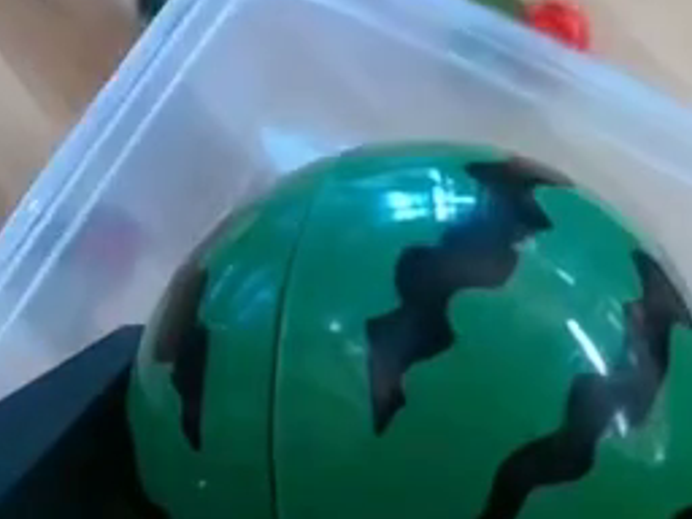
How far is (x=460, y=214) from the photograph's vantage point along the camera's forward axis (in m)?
0.079

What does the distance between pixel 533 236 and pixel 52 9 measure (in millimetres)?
271

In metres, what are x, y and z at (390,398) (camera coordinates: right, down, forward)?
(0.004, 0.011, 0.071)

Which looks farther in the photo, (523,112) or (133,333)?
(523,112)

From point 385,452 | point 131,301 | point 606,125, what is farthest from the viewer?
point 606,125

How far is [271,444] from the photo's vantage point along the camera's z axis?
0.072 m

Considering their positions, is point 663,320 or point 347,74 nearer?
point 663,320

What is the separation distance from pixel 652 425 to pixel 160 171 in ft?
0.767

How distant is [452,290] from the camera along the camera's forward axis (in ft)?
0.243

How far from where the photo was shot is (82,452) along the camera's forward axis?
8.1cm

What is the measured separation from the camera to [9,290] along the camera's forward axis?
251mm

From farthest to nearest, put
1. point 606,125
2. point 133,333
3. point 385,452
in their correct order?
point 606,125 > point 133,333 > point 385,452

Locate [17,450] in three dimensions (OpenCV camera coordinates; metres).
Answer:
(-0.027, 0.016, 0.072)

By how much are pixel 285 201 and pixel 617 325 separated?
0.106 feet

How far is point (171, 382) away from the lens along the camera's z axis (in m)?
0.079

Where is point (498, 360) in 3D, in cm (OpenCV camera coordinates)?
(1.2, 0.8, 7.2)

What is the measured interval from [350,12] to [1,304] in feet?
0.485

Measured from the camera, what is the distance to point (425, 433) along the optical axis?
0.233 feet

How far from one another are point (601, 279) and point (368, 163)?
2.4cm

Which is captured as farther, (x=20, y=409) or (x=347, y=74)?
(x=347, y=74)

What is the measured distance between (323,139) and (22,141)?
3.96 inches

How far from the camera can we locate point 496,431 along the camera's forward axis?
0.232ft

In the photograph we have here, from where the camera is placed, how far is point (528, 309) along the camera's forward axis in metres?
0.074
